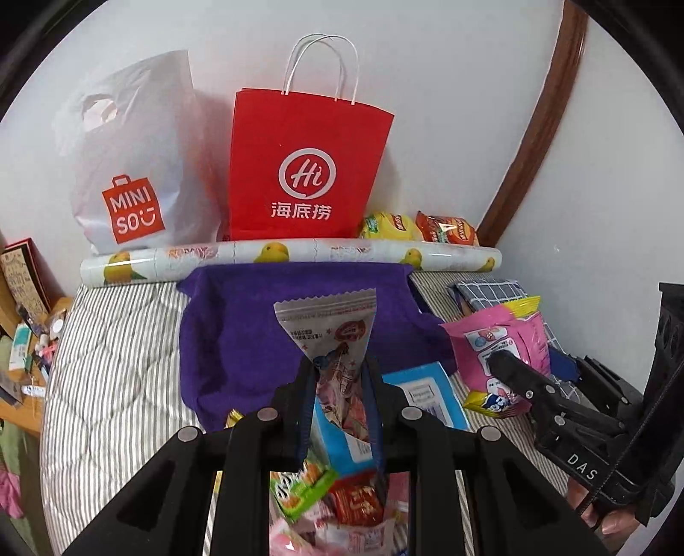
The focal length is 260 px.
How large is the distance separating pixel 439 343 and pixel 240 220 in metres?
0.353

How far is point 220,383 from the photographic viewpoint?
0.831 feet

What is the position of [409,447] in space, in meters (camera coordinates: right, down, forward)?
(0.021, 0.043, 0.064)

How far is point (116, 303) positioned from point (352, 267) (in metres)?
0.384

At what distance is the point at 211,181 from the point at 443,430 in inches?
16.95

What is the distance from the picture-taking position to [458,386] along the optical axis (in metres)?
0.336

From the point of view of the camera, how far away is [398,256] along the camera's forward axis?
449 millimetres

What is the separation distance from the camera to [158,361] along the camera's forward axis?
0.263 m

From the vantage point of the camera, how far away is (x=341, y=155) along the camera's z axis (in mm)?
344

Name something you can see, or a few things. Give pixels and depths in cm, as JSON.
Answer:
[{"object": "red paper bag", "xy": [306, 171], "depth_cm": 34.9}, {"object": "purple towel", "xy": [231, 342], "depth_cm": 30.4}]

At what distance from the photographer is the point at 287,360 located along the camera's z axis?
1.006 ft

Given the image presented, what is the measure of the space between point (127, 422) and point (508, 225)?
0.930 metres

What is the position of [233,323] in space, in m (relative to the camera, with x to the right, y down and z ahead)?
(-0.136, 0.035, 0.324)

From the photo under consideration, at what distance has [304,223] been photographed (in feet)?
1.370

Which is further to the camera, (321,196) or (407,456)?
(321,196)

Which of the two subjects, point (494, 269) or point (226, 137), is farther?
point (494, 269)

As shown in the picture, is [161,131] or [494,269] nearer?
[161,131]

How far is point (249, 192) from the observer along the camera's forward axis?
0.351 meters
